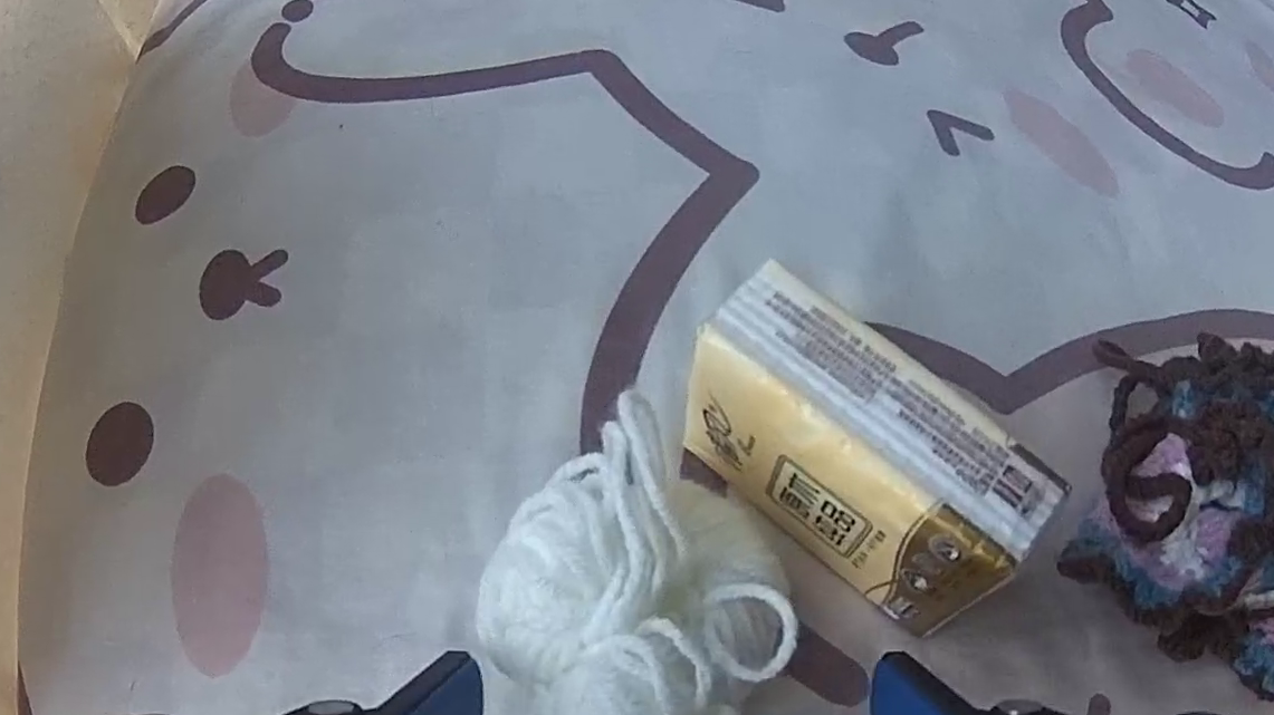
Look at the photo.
What would a ruler say the yellow-gold plastic-wrapped tissue pack seen at x=875, y=460 is, lengthwise? A rough figure will do.
Answer:
Approximately 3 in.
